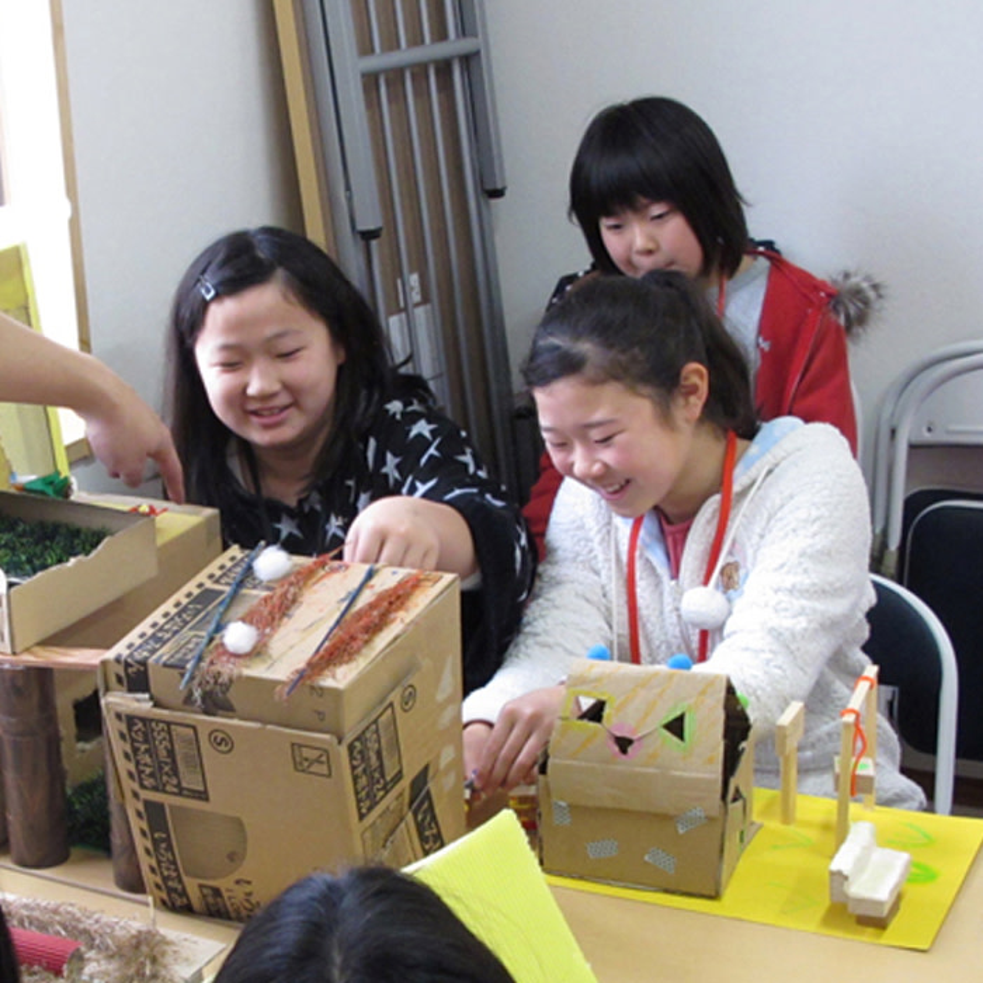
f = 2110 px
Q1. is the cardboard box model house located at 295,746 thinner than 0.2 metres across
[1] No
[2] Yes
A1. 1

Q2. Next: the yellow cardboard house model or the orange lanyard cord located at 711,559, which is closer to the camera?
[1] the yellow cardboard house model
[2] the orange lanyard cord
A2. 1

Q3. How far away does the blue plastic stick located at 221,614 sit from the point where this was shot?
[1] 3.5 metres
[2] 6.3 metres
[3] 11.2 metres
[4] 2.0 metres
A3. 4

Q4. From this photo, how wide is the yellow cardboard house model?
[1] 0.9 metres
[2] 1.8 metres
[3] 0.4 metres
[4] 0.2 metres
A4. 4

